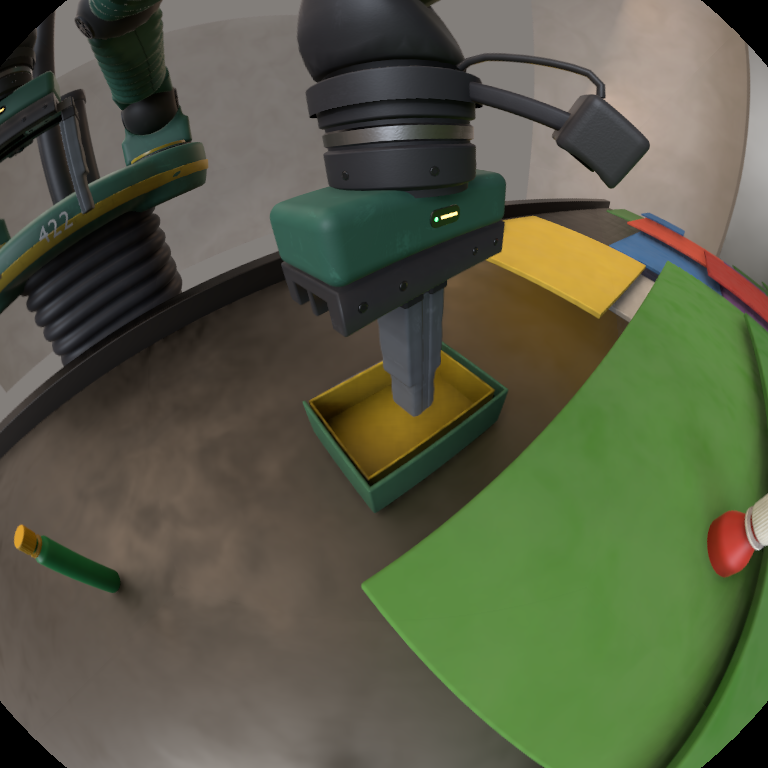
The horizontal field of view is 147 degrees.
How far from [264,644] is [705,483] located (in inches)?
11.26

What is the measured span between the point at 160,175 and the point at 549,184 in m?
3.001

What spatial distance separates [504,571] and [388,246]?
0.127 metres

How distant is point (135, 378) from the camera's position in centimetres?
31.4

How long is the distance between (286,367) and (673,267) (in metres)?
0.640

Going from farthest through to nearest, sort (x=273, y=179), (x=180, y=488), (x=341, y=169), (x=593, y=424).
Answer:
(x=273, y=179) → (x=180, y=488) → (x=593, y=424) → (x=341, y=169)

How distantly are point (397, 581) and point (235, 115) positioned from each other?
4112mm

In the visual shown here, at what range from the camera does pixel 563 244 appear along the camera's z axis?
1.354 feet

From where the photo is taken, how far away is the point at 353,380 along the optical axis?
0.789 feet

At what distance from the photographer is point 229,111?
206.5 cm

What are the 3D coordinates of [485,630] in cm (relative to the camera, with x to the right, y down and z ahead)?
(3.6, 8.7, 7.7)

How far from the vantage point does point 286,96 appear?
228.8cm

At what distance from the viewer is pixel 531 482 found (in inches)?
4.60

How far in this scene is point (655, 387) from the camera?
0.483 feet

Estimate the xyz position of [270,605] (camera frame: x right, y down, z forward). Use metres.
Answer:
(-0.074, 0.145, 0.149)

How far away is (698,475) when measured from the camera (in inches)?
3.90

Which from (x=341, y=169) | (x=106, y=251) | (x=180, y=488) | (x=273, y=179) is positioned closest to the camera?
(x=341, y=169)

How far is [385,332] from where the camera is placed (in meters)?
0.170

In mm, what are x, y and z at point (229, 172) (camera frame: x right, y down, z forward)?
(-1814, -2483, 2582)

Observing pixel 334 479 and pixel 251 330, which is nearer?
pixel 334 479

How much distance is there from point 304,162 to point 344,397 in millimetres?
4115

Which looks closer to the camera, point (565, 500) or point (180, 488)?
point (565, 500)

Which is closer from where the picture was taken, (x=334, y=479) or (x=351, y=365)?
(x=334, y=479)
